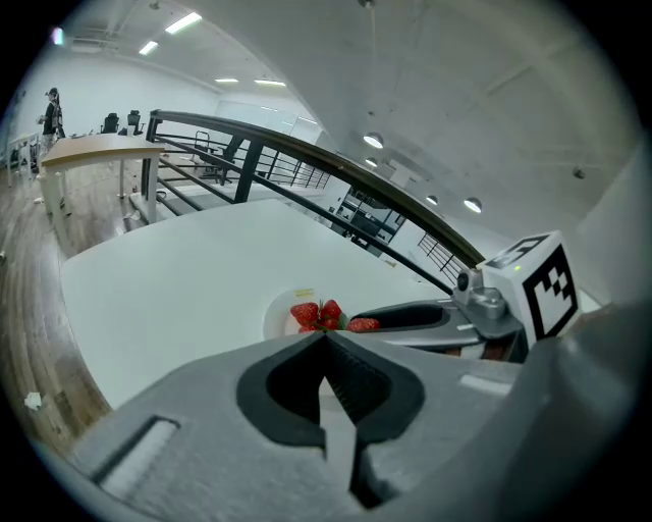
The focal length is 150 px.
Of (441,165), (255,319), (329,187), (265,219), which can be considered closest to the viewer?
(255,319)

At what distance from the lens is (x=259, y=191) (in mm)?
3028

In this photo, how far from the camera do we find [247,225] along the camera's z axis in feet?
1.087

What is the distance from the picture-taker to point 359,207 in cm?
762.5

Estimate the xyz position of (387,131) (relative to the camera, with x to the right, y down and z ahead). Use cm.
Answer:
(218.7, -426.2, 413.1)

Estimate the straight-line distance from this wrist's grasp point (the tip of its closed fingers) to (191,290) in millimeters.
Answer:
182

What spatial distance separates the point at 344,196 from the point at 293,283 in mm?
7877

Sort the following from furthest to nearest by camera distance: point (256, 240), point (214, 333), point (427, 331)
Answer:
point (256, 240), point (214, 333), point (427, 331)

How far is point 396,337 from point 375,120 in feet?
20.073

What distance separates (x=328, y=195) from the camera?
748.7 centimetres

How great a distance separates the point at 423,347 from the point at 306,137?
6392mm

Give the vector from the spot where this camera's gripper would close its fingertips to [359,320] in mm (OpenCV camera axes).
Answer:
(27, 9, 31)

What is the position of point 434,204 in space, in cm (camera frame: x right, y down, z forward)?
(500.9, -234.6, 584.3)

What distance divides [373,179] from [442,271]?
249.10 inches

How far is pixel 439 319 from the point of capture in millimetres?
128

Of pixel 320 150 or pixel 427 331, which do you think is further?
pixel 320 150

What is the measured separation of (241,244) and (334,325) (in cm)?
22.4

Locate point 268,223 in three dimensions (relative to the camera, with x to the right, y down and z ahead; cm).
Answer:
(-14.3, -8.6, 38.5)

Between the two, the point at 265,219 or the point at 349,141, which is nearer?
the point at 265,219

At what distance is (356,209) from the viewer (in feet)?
25.194

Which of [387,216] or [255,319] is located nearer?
[255,319]

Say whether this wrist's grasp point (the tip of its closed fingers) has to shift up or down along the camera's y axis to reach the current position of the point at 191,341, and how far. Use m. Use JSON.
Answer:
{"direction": "down", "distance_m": 0.033}

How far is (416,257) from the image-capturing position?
7.014 m

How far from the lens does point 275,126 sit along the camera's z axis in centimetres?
449.5

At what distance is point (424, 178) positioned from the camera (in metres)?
5.553

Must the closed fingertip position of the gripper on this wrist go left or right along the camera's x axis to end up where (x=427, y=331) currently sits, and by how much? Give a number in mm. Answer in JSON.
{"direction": "right", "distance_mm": 70}

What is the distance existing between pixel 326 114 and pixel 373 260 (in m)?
4.871
